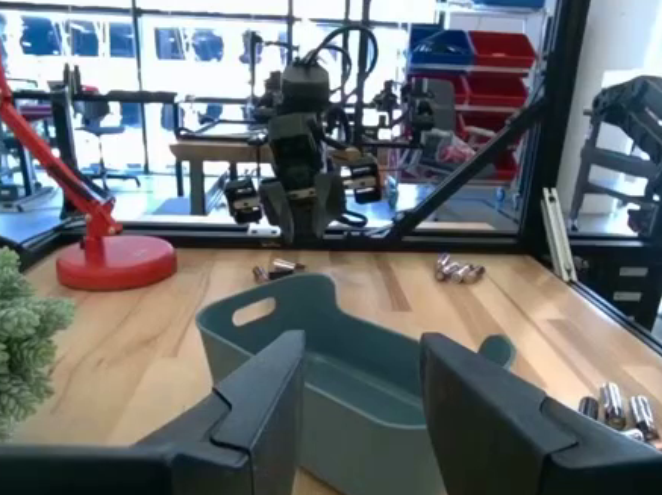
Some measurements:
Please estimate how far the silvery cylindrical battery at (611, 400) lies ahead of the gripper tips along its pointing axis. about 23.7 centimetres
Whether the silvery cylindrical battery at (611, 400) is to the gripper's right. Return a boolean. true
